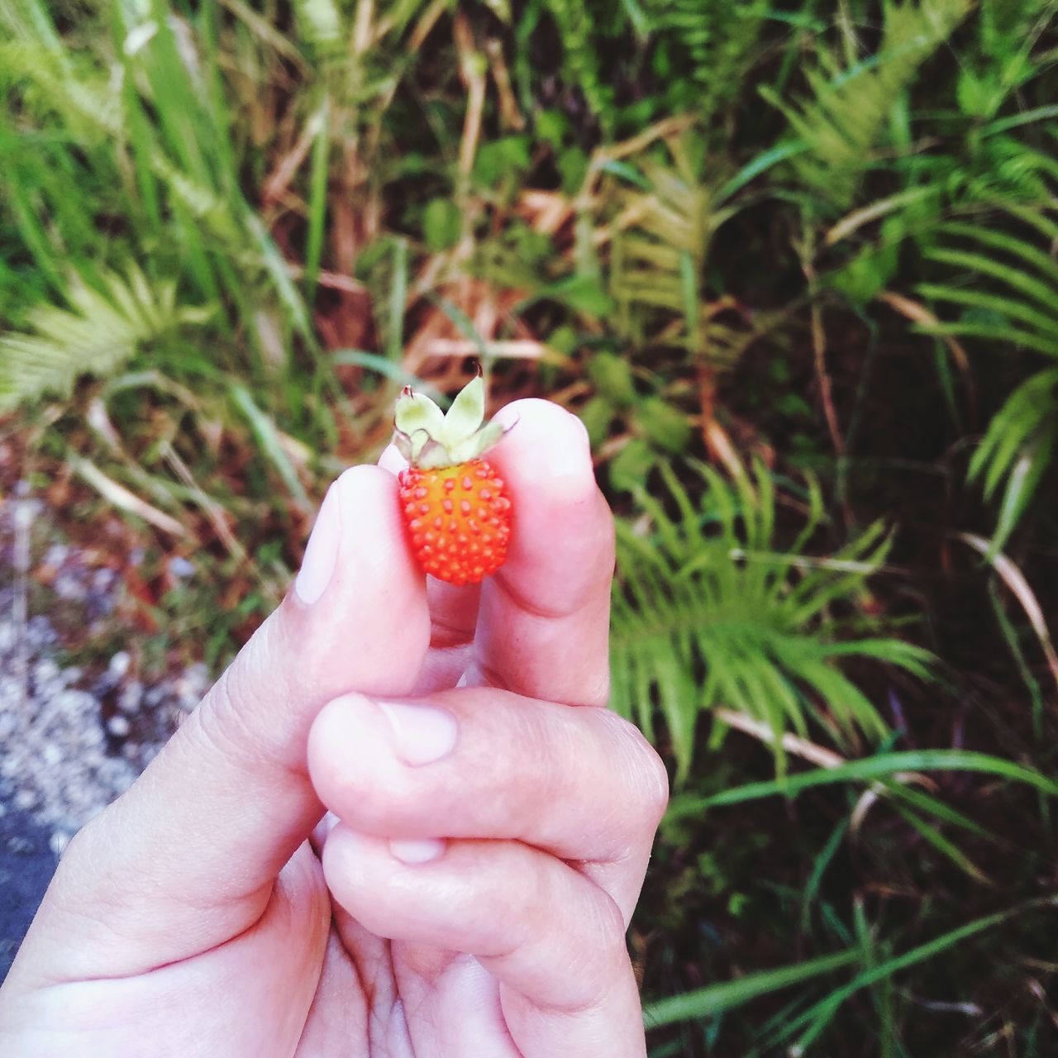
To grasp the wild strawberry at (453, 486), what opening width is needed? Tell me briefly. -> About 13 millimeters.
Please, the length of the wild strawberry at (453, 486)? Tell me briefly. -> Best guess, 25 millimeters.
